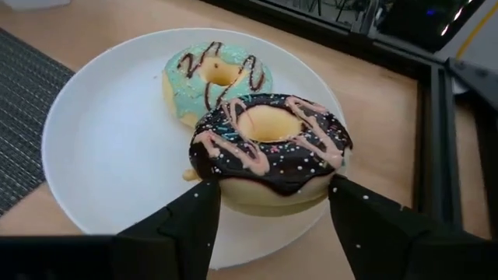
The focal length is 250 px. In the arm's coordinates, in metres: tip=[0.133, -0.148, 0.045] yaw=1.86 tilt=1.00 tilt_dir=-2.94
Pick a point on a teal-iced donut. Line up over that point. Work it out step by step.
Teal-iced donut: at (214, 78)
Where the gripper would land: (274, 184)
Gap right in the image: about -0.035 m
Gap up in the image: about 0.104 m
Image right, in the arm's axes = (cos(yaw), sin(yaw)) = (cos(1.86), sin(1.86)) = (-0.285, 0.958)
Image up, in the arm's axes = (-sin(yaw), cos(yaw)) = (-0.958, -0.285)
Move = gap right * image right + gap up * image up = -0.035 * (-0.285, 0.958) + 0.104 * (-0.958, -0.285) = (-0.090, -0.063) m
New position = tip + move = (0.133, -0.148) + (-0.090, -0.063) = (0.043, -0.211) m
Length of the move = sqrt((-0.090)^2 + (-0.063)^2) = 0.110 m
Lined up to begin with (within 0.02 m)? 0.110 >= 0.02, so no
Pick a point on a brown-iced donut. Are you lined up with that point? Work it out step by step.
Brown-iced donut: at (268, 152)
Where the gripper would land: (274, 184)
Gap right in the image: about -0.005 m
Gap up in the image: about 0.007 m
Image right, in the arm's axes = (cos(yaw), sin(yaw)) = (cos(1.86), sin(1.86)) = (-0.285, 0.958)
Image up, in the arm's axes = (-sin(yaw), cos(yaw)) = (-0.958, -0.285)
Move = gap right * image right + gap up * image up = -0.005 * (-0.285, 0.958) + 0.007 * (-0.958, -0.285) = (-0.005, -0.007) m
New position = tip + move = (0.133, -0.148) + (-0.005, -0.007) = (0.128, -0.155) m
Length of the move = sqrt((-0.005)^2 + (-0.007)^2) = 0.009 m
Lined up (within 0.02 m)? 0.009 < 0.02, so yes
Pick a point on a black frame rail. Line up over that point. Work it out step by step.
Black frame rail: at (436, 117)
Where the gripper would land: (274, 184)
Gap right in the image: about 0.168 m
Gap up in the image: about 0.105 m
Image right, in the arm's axes = (cos(yaw), sin(yaw)) = (cos(1.86), sin(1.86)) = (-0.285, 0.958)
Image up, in the arm's axes = (-sin(yaw), cos(yaw)) = (-0.958, -0.285)
Move = gap right * image right + gap up * image up = 0.168 * (-0.285, 0.958) + 0.105 * (-0.958, -0.285) = (-0.148, 0.131) m
New position = tip + move = (0.133, -0.148) + (-0.148, 0.131) = (-0.015, -0.017) m
Length of the move = sqrt((-0.148)^2 + 0.131^2) = 0.198 m
Lined up to begin with (within 0.02 m)? 0.198 >= 0.02, so no
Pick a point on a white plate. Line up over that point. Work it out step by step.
White plate: at (109, 140)
Where the gripper would land: (274, 184)
Gap right in the image: about -0.099 m
Gap up in the image: about 0.049 m
Image right, in the arm's axes = (cos(yaw), sin(yaw)) = (cos(1.86), sin(1.86)) = (-0.285, 0.958)
Image up, in the arm's axes = (-sin(yaw), cos(yaw)) = (-0.958, -0.285)
Move = gap right * image right + gap up * image up = -0.099 * (-0.285, 0.958) + 0.049 * (-0.958, -0.285) = (-0.019, -0.109) m
New position = tip + move = (0.133, -0.148) + (-0.019, -0.109) = (0.114, -0.257) m
Length of the move = sqrt((-0.019)^2 + (-0.109)^2) = 0.111 m
Lined up to begin with (within 0.02 m)? 0.111 >= 0.02, so no
